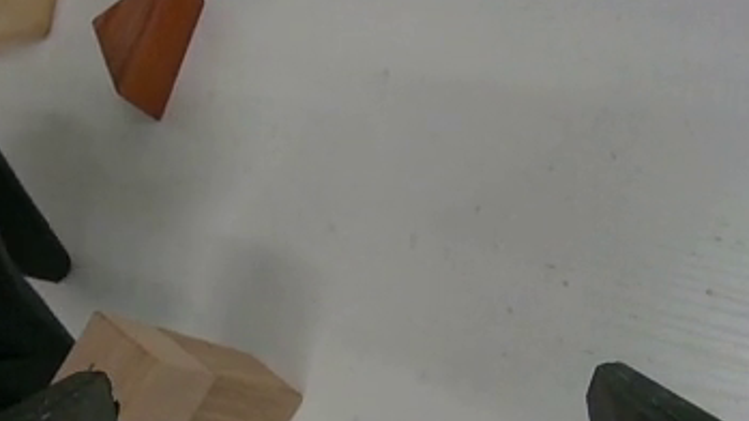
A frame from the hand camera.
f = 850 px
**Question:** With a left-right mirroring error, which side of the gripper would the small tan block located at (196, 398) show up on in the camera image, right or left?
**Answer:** right

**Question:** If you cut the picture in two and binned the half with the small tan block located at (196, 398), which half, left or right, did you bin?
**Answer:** left

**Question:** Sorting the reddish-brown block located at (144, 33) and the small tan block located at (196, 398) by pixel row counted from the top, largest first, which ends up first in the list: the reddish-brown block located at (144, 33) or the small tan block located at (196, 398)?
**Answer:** the small tan block

